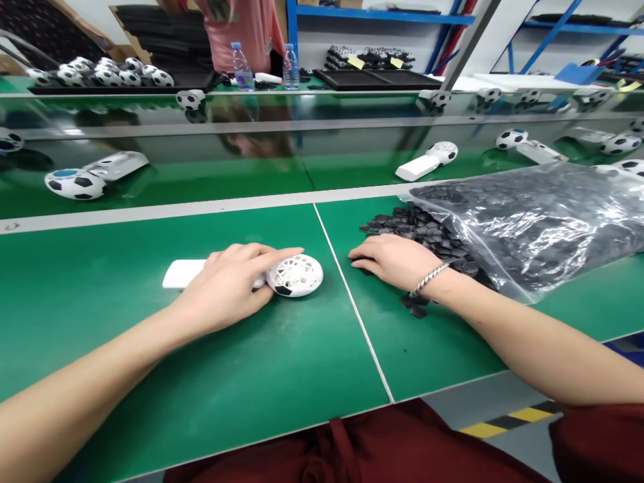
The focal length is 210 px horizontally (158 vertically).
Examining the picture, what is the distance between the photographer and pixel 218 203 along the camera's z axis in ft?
1.140

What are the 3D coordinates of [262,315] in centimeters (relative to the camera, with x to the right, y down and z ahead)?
(-6.9, 11.4, 24.6)

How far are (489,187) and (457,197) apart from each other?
0.057 m

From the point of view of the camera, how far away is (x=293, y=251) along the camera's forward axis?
0.774 feet

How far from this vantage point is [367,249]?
0.808 ft

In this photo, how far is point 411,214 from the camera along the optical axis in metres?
0.344

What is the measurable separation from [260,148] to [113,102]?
0.647 metres

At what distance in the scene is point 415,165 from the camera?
1.416 feet

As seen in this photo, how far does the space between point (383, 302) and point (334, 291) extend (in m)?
0.063

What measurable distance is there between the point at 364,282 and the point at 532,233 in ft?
0.773

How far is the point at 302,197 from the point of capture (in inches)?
14.23

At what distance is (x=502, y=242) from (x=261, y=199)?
36.5 centimetres

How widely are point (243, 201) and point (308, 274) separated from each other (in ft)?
0.717

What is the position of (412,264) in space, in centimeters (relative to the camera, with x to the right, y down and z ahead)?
(9.3, 3.1, 21.2)

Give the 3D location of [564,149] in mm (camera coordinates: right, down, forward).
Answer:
(772, -391, 642)

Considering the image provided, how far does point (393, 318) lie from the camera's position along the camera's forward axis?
24.7 centimetres

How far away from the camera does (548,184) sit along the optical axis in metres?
0.316

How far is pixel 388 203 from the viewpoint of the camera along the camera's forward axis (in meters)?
0.381
